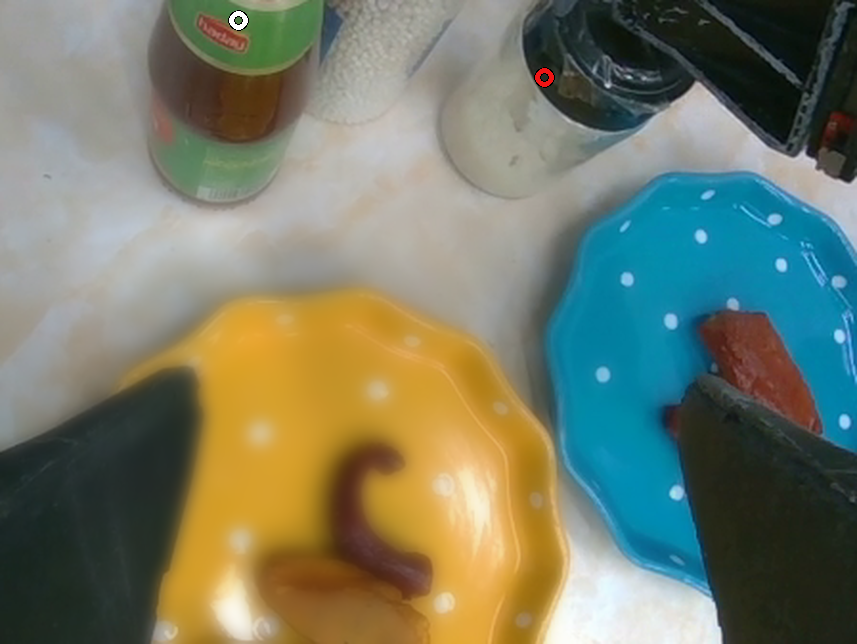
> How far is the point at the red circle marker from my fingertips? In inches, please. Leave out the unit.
7.3
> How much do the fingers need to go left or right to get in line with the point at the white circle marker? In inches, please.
1.9 left
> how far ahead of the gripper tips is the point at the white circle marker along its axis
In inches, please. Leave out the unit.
4.0
